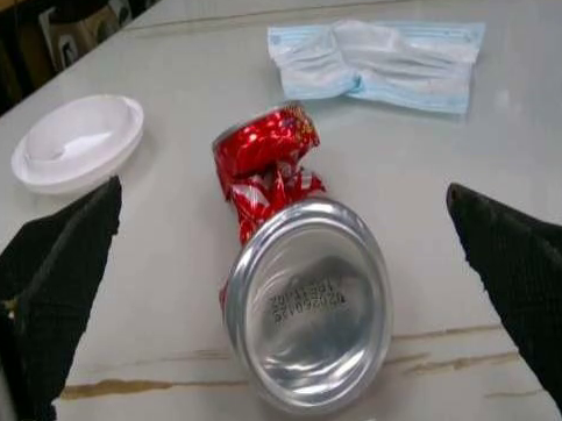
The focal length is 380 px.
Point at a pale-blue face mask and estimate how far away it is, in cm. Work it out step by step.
Pixel: (415, 65)
Opposite edges: (276, 63), (472, 68)
Apparent size = sqrt((472 - 276)**2 + (68 - 63)**2) = 196 px
Real size ~ 14.2 cm
Distance = focal length * real size / apparent size = 380 * 14.2 / 196 = 27.5 cm
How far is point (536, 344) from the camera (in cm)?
8.2
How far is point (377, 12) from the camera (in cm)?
38.3
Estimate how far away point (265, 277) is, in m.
0.119
